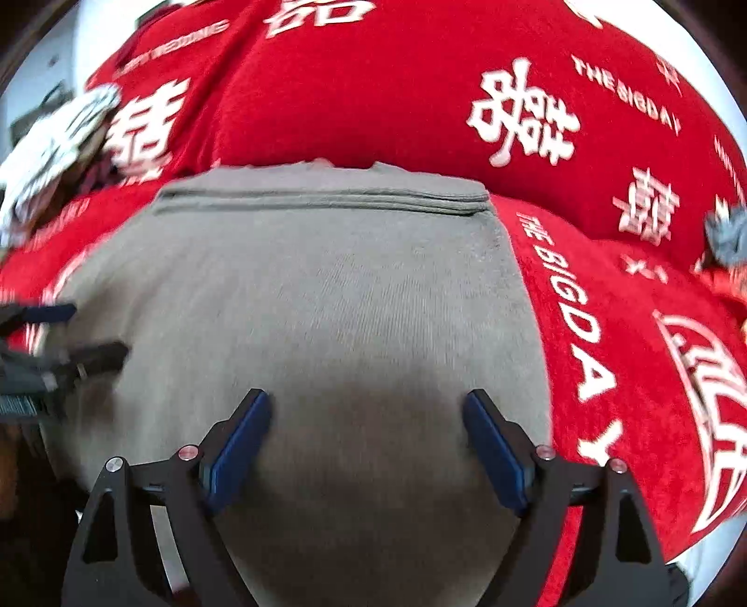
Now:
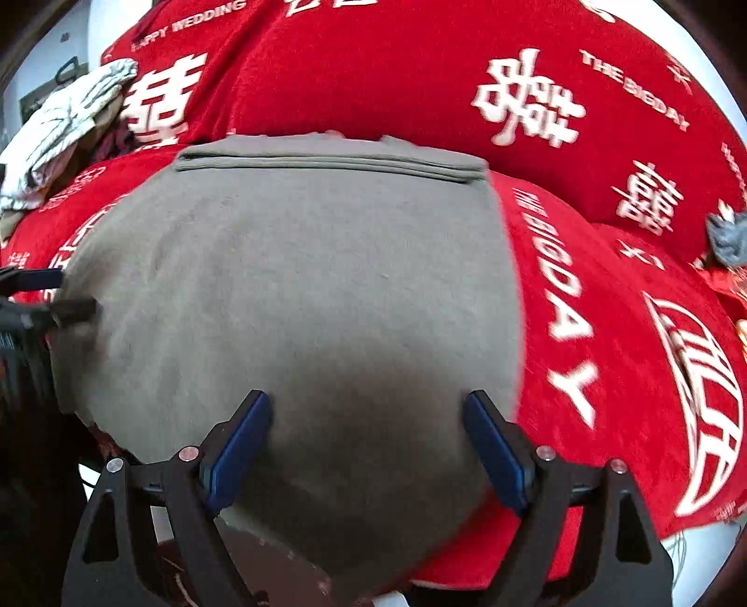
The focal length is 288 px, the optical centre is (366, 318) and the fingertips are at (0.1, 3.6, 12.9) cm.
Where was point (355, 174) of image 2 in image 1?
[349, 212]
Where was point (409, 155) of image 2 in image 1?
[405, 187]
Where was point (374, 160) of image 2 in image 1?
[368, 196]
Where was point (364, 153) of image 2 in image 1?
[357, 188]
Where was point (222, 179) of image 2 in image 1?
[205, 221]
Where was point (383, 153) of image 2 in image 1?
[377, 187]
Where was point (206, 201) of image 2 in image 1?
[189, 245]
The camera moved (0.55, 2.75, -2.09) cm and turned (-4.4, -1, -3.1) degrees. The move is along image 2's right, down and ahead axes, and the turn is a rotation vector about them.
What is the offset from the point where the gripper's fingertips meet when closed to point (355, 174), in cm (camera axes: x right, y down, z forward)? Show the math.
Match in image 1: (349, 212)
Lens distortion: too large to triangulate
Estimated depth ≈ 24.8 cm
Right of the camera ≈ -1.0 cm
Down from the camera ≈ -13.6 cm
Offset = (right, down, depth) - fingertips = (-1.0, -13.6, 24.8) - (0.1, 3.6, 12.9) = (-1.1, -17.2, 11.9) cm
Is that point where the fingertips would close? no
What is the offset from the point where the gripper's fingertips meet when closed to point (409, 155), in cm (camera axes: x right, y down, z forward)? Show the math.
Match in image 1: (405, 187)
Lens distortion: too large to triangulate
Estimated depth ≈ 26.4 cm
Right of the camera ≈ 4.4 cm
Down from the camera ≈ -17.1 cm
Offset = (right, down, depth) - fingertips = (4.4, -17.1, 26.4) - (0.1, 3.6, 12.9) = (4.3, -20.7, 13.5) cm
Is that point where the fingertips would close? no
